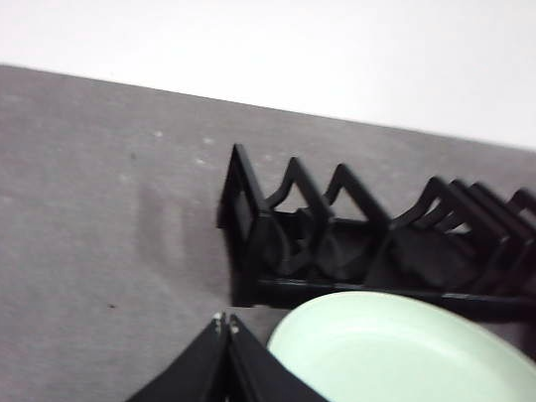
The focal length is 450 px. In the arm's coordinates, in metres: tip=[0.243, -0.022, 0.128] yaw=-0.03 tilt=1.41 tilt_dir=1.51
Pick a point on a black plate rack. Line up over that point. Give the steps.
Black plate rack: at (460, 252)
Where the gripper would land: below the image
Gap right in the image ≈ 0.217 m
Gap up in the image ≈ 0.238 m
Image right, in the arm's axes = (cos(yaw), sin(yaw)) = (cos(-0.03), sin(-0.03)) = (1.000, -0.030)
Image up, in the arm's axes = (-sin(yaw), cos(yaw)) = (0.030, 1.000)
Move = gap right × image right + gap up × image up = 0.217 × (1.000, -0.030) + 0.238 × (0.030, 1.000) = (0.224, 0.231) m
Goal = tip + move = (0.243, -0.022) + (0.224, 0.231) = (0.467, 0.209) m
Length of the move = √(0.224² + 0.231²) = 0.322 m
Lined up to begin with (within 0.02 m)? 0.322 ≥ 0.02, so no
